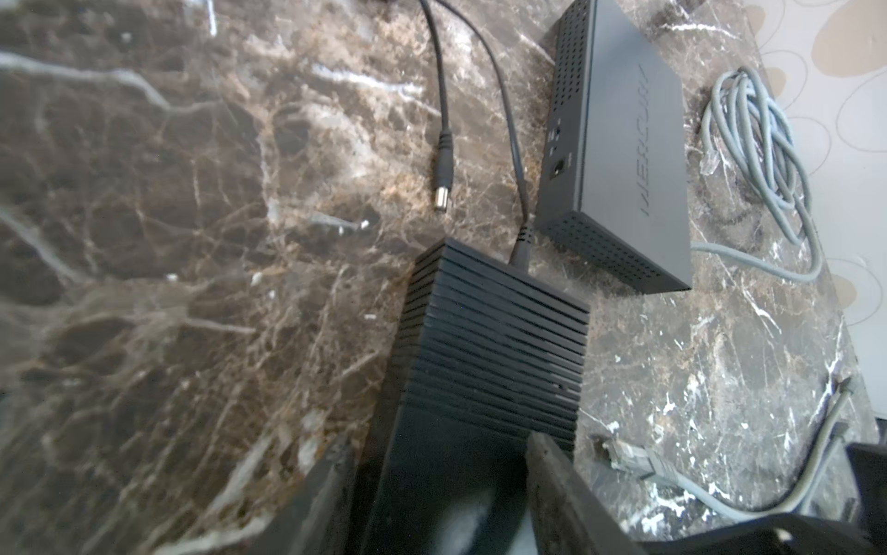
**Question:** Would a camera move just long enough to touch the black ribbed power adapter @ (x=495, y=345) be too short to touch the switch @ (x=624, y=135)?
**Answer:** yes

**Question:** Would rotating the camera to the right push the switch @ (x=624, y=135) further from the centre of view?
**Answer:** no

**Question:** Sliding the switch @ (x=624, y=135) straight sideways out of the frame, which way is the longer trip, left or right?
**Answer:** left

